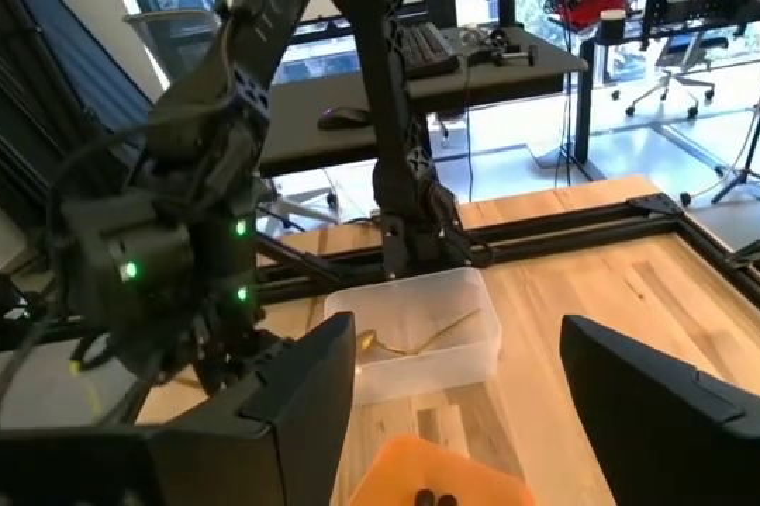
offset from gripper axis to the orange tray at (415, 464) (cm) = left 2.0, down 25.3
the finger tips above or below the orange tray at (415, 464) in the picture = above
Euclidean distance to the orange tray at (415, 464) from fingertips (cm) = 32.7
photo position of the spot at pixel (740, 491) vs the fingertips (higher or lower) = lower
